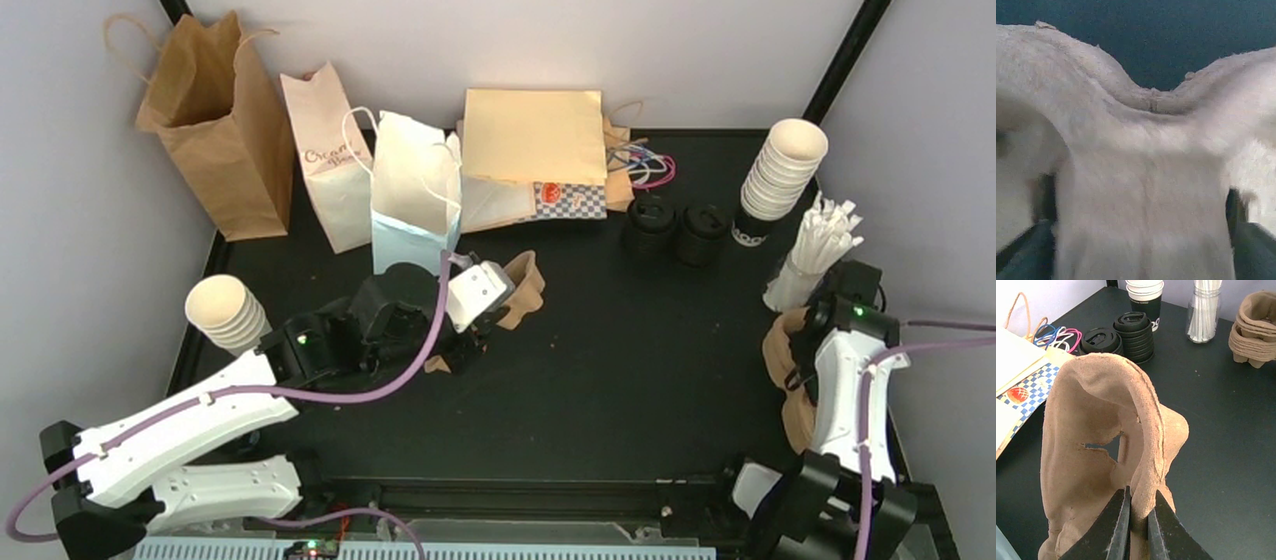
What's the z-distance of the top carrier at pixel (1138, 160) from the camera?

7.7cm

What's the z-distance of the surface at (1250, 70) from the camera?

8.0cm

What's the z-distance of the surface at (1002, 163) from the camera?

10.8cm

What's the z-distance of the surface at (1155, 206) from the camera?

7.8cm

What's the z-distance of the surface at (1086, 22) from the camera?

18.2cm

